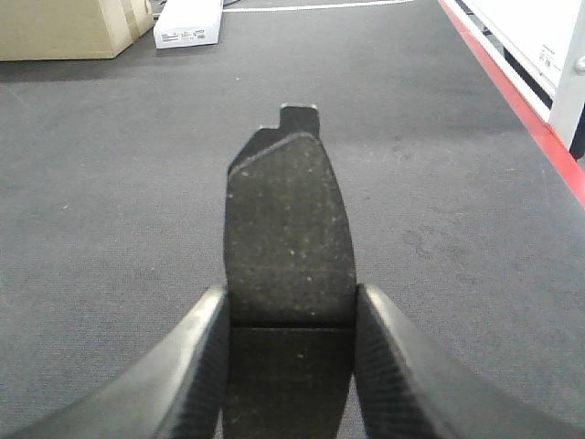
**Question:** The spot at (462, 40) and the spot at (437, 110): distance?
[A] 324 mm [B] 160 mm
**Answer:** A

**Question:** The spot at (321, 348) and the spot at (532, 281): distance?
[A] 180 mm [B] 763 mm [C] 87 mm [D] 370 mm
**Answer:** D

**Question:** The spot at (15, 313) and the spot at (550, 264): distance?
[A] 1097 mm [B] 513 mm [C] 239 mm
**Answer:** B

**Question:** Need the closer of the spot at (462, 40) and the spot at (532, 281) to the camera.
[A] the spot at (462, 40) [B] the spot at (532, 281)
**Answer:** B

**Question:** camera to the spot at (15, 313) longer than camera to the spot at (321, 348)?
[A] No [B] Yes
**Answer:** B

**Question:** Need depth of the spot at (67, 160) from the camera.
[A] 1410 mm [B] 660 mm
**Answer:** B

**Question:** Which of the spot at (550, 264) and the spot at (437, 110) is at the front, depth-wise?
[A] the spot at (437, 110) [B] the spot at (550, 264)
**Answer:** B

